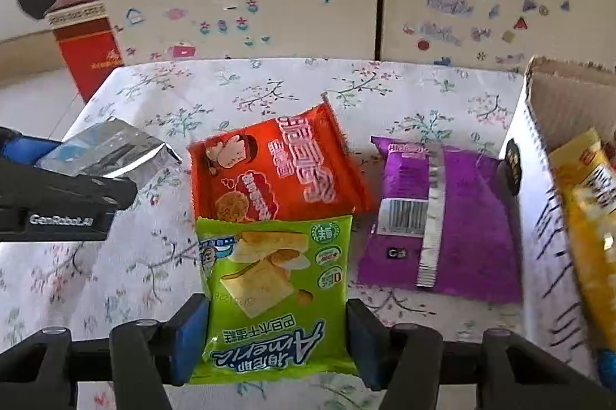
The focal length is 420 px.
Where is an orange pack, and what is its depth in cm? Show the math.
Pixel: (289, 167)
Opposite edges: (193, 202), (346, 156)
Size in pixels = sqrt((346 - 193)^2 + (202 - 156)^2) = 160 px
Real size ≈ 9.6 cm
Distance from the camera = focal length * real size / size in pixels = 420 * 9.6 / 160 = 25.2 cm
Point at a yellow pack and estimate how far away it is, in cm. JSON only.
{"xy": [604, 251], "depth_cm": 11.9}
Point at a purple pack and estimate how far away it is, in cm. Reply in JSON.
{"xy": [444, 201], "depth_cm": 22.0}
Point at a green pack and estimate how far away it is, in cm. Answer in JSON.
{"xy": [274, 277], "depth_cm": 15.0}
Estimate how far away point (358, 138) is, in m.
0.31
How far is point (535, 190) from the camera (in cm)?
19.8
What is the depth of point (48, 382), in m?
0.06
